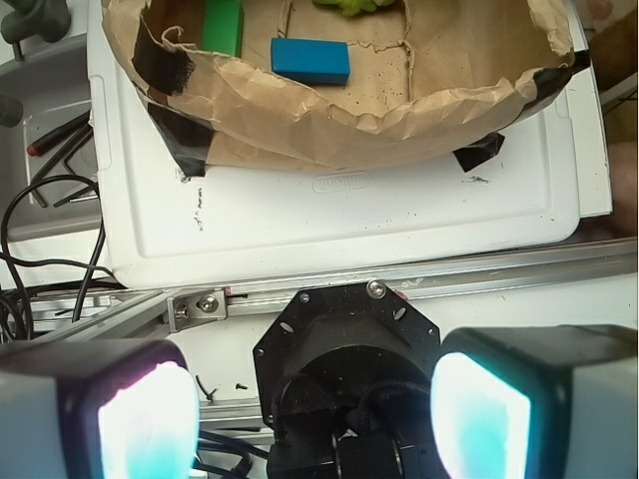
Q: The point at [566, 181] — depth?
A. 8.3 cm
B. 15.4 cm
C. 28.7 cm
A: C
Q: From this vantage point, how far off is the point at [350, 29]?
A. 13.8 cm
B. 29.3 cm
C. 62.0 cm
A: B
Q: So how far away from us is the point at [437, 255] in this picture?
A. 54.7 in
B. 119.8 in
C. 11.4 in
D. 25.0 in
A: C
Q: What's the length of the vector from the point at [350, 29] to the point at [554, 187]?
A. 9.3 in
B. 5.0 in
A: A
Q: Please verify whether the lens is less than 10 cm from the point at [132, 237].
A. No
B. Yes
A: A
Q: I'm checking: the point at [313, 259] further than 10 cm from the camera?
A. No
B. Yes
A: B
